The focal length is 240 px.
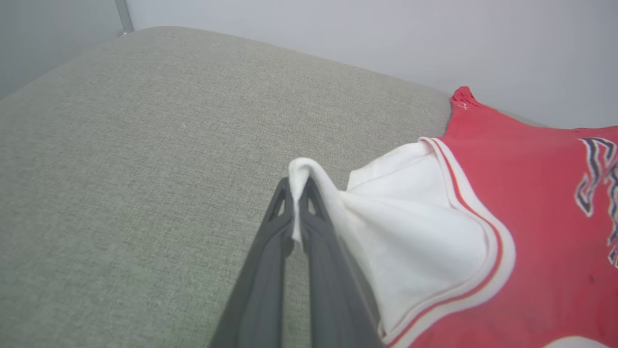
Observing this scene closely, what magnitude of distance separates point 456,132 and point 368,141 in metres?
0.13

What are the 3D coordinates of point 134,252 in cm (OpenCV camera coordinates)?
(-10.5, 5.2, 14.1)

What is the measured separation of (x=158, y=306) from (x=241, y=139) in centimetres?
13.3

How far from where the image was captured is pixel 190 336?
12.3 centimetres

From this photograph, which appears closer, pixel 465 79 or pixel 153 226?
pixel 153 226

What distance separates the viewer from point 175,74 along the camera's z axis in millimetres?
267

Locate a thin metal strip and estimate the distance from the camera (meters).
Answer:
(124, 17), 0.545 meters

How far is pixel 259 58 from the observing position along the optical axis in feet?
1.08

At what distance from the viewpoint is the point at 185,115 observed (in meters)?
0.22

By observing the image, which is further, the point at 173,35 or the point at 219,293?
the point at 173,35

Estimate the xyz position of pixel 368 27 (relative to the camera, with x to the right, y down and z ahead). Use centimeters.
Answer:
(12.9, -29.5, 49.6)

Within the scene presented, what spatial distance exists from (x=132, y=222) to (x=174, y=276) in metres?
0.05

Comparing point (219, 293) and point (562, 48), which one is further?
point (562, 48)

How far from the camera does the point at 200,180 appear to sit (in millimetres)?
178

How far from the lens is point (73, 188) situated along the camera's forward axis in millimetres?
159

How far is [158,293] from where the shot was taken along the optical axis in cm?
13.2

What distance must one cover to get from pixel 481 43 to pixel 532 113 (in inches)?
9.64

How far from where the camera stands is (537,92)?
52.7 cm
